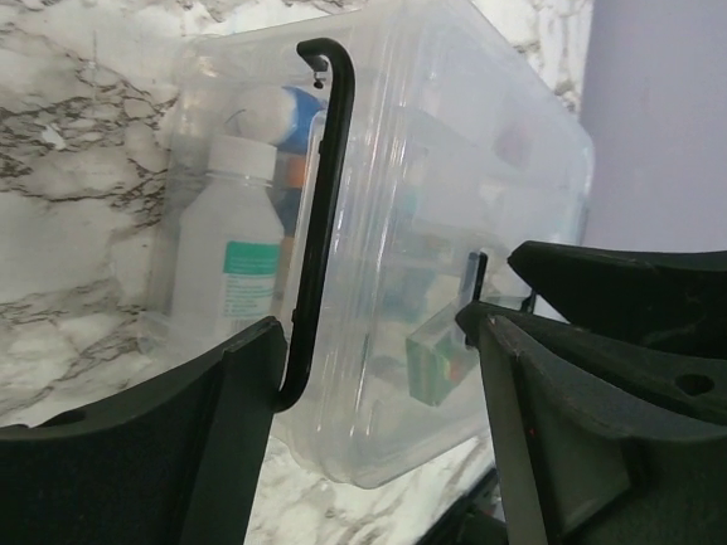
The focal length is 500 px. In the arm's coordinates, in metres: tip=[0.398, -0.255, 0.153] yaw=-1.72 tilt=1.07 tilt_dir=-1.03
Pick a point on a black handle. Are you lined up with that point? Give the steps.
Black handle: at (315, 49)
Going straight down, the gripper lands at: (371, 323)
Offset right in the image ≈ 0.005 m (measured parallel to the ground, though from here the point appears left of the landing spot)
Offset up in the image ≈ 0.080 m
Image right, in the arm's axes = (cos(yaw), sin(yaw)) = (cos(-1.72), sin(-1.72)) = (-0.149, -0.989)
Image up, in the arm's axes = (-sin(yaw), cos(yaw)) = (0.989, -0.149)
Move = offset right * image right + offset up * image up = 0.005 * (-0.149, -0.989) + 0.080 * (0.989, -0.149) = (0.078, -0.017) m
Goal = tip + move = (0.398, -0.255) + (0.078, -0.017) = (0.476, -0.272) m
Distance to move = sqrt(0.078^2 + (-0.017)^2) = 0.080 m
Lined up (within 0.02 m)? 0.080 >= 0.02, so no
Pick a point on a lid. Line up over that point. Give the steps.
Lid: at (233, 154)
Going straight down, the gripper lands at: (371, 323)
Offset right in the image ≈ 0.036 m (measured parallel to the ground, though from here the point appears left of the landing spot)
Offset up in the image ≈ 0.046 m
Image right, in the arm's axes = (cos(yaw), sin(yaw)) = (cos(-1.72), sin(-1.72)) = (-0.149, -0.989)
Image up, in the arm's axes = (-sin(yaw), cos(yaw)) = (0.989, -0.149)
Move = offset right * image right + offset up * image up = 0.036 * (-0.149, -0.989) + 0.046 * (0.989, -0.149) = (0.040, -0.042) m
Goal = tip + move = (0.398, -0.255) + (0.040, -0.042) = (0.438, -0.297) m
Distance to move = sqrt(0.040^2 + (-0.042)^2) = 0.058 m
Lined up already (within 0.02 m)? 0.058 >= 0.02, so no
